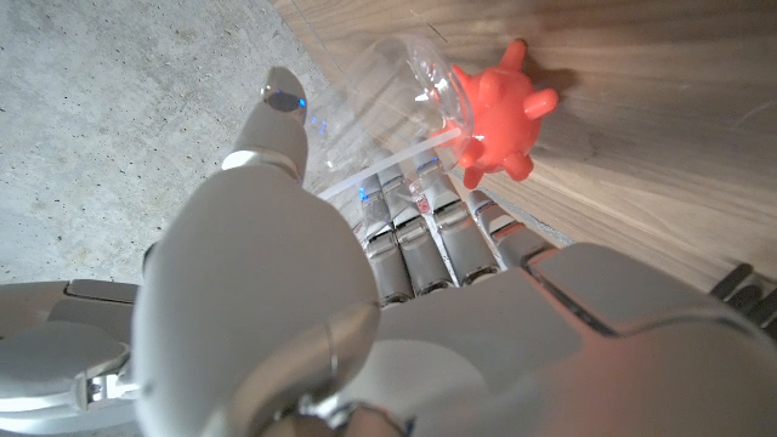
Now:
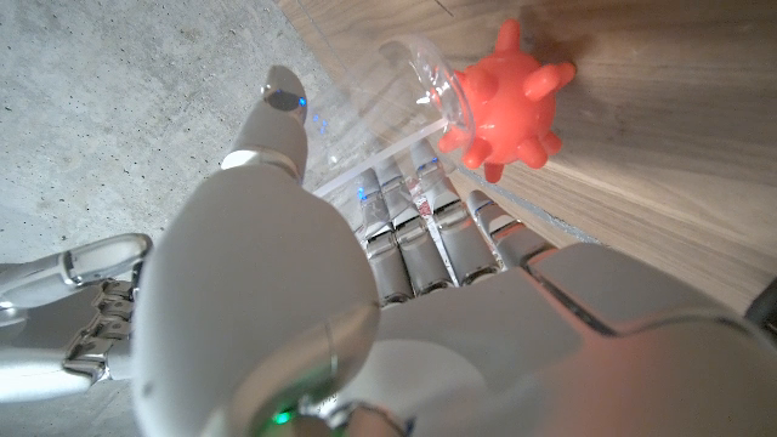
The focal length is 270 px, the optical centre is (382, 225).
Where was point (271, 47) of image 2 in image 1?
[267, 48]
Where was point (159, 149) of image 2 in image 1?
[155, 150]
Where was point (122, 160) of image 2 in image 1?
[117, 160]
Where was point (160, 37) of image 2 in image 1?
[156, 37]
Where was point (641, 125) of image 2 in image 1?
[610, 151]
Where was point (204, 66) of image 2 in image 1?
[200, 66]
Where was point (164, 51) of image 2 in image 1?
[159, 51]
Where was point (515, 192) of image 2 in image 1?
[505, 197]
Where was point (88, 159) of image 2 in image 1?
[83, 159]
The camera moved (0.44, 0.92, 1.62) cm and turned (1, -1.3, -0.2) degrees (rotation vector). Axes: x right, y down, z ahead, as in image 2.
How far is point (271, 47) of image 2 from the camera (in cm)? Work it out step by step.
Same point in image 1: (267, 48)
Lens distortion: small, but non-square pixels can throw off triangulation
Estimated depth ~ 63.6 cm
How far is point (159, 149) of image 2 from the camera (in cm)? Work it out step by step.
Same point in image 1: (155, 150)
Lens distortion: small
Without the rotation = (155, 150) rotated by (-1, 1.3, 0.2) degrees = (167, 156)
Disparity in x = 167 - 159 = 8 px, too small to triangulate
Estimated depth ~ 64.2 cm
